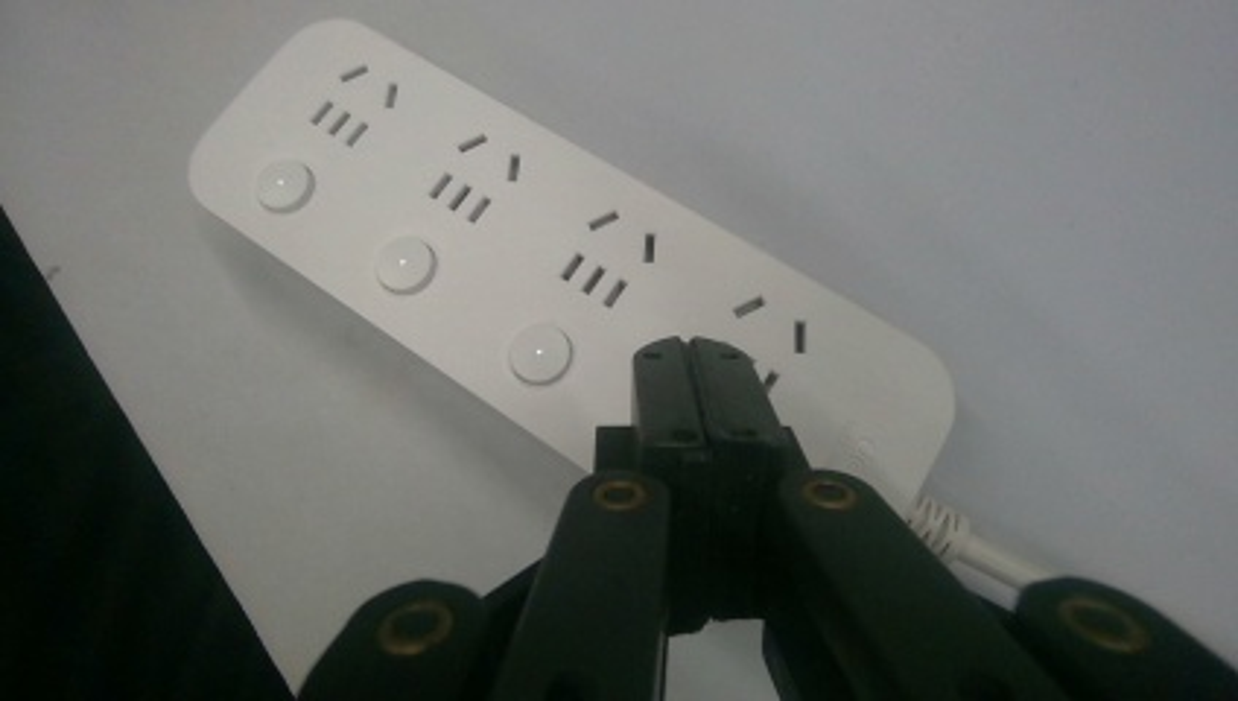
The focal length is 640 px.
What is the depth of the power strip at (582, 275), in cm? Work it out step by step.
Real span ≈ 6.6 cm
Endpoints: (504, 410), (638, 181)
Apparent span = √((638 - 504)² + (410 - 181)²) = 265 px
Depth = focal length · real span / apparent span = 640 · 6.6 / 265 = 15.9 cm
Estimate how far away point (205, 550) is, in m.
0.18
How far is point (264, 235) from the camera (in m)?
0.16
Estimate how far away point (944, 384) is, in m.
0.14
